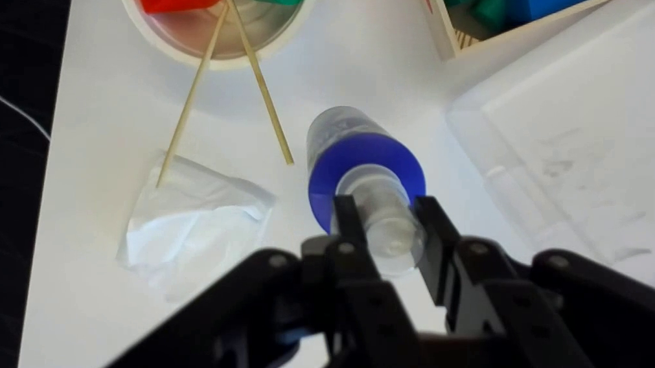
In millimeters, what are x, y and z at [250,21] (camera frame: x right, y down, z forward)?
(-65, -136, 392)

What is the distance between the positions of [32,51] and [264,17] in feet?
3.49

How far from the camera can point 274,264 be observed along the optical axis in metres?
0.12

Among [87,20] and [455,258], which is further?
[87,20]

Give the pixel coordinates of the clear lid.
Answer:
[391, 231]

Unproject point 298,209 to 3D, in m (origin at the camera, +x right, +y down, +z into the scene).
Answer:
(-0.026, 0.022, 0.416)

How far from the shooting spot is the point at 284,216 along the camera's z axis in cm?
41.8

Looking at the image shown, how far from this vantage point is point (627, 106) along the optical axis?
376mm

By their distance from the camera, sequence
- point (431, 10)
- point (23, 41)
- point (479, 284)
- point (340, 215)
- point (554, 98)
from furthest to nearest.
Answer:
point (23, 41) → point (554, 98) → point (431, 10) → point (340, 215) → point (479, 284)

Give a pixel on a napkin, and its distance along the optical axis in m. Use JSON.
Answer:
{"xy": [197, 231], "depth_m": 0.408}

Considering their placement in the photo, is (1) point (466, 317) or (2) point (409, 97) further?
(2) point (409, 97)

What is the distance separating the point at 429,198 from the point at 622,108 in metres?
0.29

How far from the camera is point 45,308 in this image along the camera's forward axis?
454 mm

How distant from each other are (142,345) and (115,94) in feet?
1.21

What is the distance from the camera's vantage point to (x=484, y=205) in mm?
404

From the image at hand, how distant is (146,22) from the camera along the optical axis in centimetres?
34.0

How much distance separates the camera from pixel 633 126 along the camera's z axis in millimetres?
378

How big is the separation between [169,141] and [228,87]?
0.07m

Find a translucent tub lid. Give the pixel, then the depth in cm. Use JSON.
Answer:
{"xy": [604, 135], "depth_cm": 37.8}

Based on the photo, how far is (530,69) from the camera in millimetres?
377
